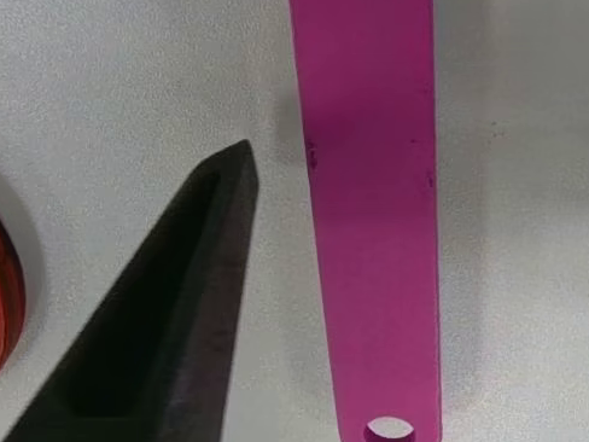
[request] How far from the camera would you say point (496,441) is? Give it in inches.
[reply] 6.2 inches
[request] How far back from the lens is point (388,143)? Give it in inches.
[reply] 4.6 inches
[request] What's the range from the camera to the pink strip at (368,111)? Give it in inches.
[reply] 4.5 inches
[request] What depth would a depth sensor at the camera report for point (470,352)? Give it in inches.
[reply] 5.8 inches
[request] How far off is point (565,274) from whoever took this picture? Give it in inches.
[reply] 5.3 inches
